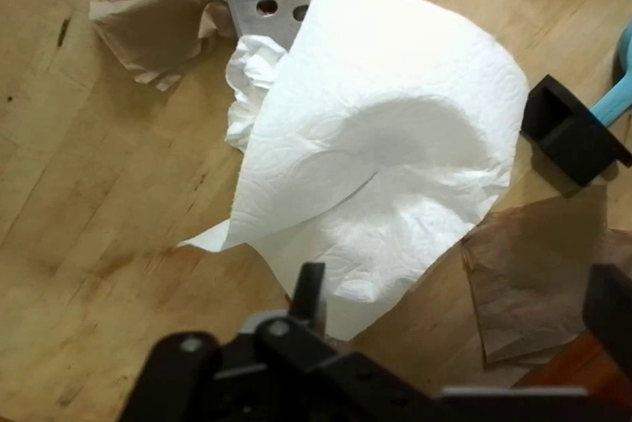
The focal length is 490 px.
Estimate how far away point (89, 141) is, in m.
0.387
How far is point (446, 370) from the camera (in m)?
0.544
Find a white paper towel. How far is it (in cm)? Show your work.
Pixel: (377, 160)
Endpoints: (262, 105), (480, 220)
Apparent span = √((480 - 262)² + (220 - 105)²) = 246 px
True span ≈ 15.9 cm
Depth = focal length × true span / apparent span = 490 × 15.9 / 246 = 31.7 cm
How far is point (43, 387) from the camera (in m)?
0.494
